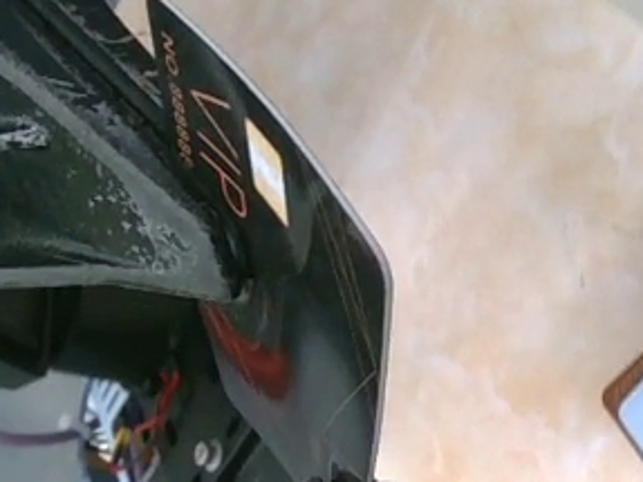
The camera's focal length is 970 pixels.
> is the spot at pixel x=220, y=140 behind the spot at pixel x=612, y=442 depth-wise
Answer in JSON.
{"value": false}
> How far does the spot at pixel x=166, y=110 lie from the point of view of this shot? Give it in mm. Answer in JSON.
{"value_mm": 139}
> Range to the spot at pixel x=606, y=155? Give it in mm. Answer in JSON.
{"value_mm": 310}
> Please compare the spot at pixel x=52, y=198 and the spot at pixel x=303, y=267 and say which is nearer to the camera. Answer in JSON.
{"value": "spot at pixel x=303, y=267"}
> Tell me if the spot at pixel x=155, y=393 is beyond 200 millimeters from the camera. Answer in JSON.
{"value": true}
